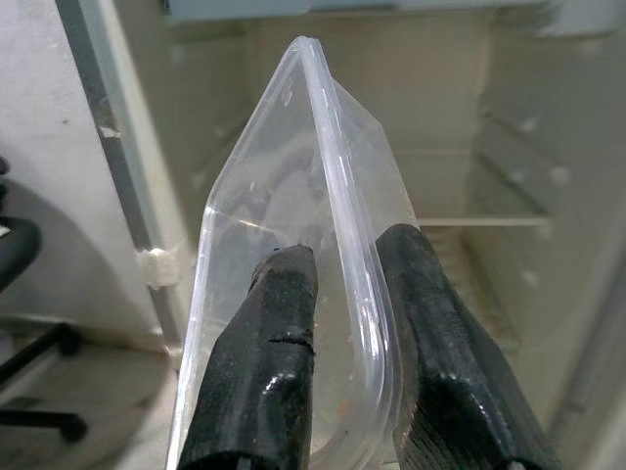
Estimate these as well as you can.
Am I right that pixel (363,341) is closer to the camera than pixel (203,142), or not?
Yep.
In terms of depth, which comes first from the camera: pixel (332,165) or pixel (172,304)?
Pixel (332,165).
Farther one, pixel (73,171) or pixel (603,338)?
Pixel (73,171).
How far away does pixel (158,41) sit from the point where this was shot (centimetres)?
About 33.2 centimeters.
